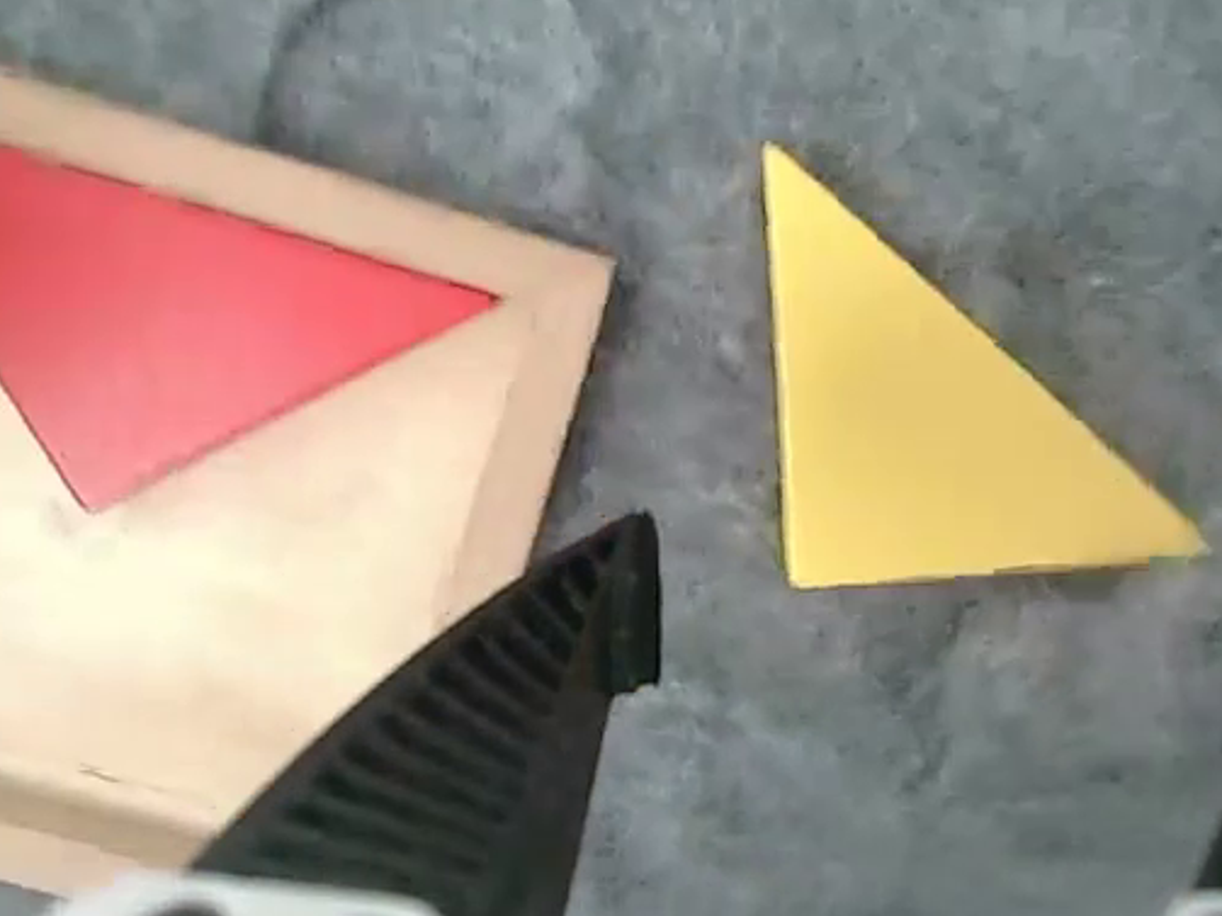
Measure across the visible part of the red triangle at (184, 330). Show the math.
Physical span ≈ 4.2 cm
Edges: (138, 486), (220, 214)
Span in the image = √((220 − 138)² + (486 − 214)²) = 284 px
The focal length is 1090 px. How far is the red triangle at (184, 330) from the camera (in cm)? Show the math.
Distance from the camera = focal length × physical span / span in the image = 1090 × 4.2 / 284 = 16.1 cm
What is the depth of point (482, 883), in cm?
7.9
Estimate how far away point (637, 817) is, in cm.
18.4
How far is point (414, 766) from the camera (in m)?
0.088
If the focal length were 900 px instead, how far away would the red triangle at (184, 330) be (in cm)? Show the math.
Distance from the camera = focal length × physical span / span in the image = 900 × 4.2 / 284 = 13.3 cm
